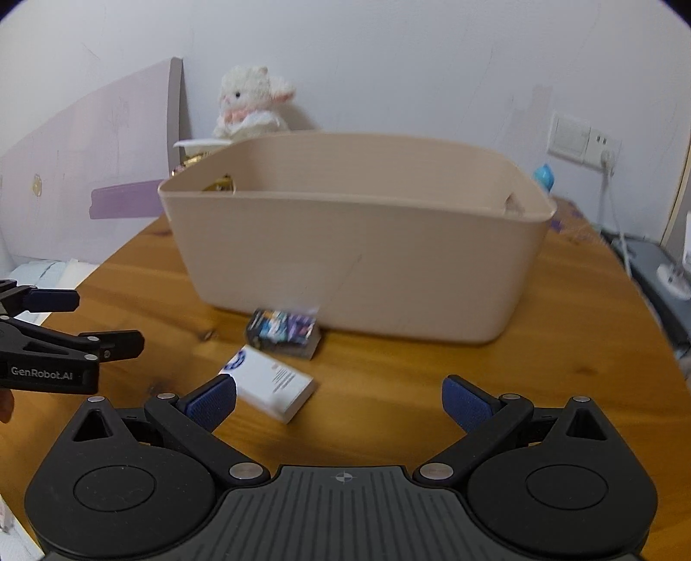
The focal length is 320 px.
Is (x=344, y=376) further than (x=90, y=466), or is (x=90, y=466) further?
(x=344, y=376)

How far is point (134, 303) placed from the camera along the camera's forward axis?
0.967 feet

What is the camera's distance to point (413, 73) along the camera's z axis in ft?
1.560

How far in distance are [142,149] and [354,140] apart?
57.9 cm

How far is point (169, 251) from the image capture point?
373 mm

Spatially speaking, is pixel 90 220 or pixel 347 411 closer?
pixel 347 411

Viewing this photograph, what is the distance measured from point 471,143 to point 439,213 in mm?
497

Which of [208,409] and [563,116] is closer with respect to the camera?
[208,409]

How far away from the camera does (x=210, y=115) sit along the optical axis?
0.605 meters

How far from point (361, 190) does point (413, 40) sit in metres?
0.369

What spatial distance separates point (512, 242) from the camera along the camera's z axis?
164 mm

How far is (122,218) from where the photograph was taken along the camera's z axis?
0.703 meters

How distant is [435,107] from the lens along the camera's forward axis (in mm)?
509

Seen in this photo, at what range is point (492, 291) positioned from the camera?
0.627ft

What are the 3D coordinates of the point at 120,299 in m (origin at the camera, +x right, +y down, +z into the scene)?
(-0.248, -0.003, 0.300)

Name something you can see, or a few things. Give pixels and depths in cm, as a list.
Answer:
- beige bin (359, 241): 18.3 cm
- white box (271, 383): 20.4 cm
- dark box (283, 332): 22.8 cm

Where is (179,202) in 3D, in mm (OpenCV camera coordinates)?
(-111, -68, 193)

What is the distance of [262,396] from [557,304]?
29.1 cm
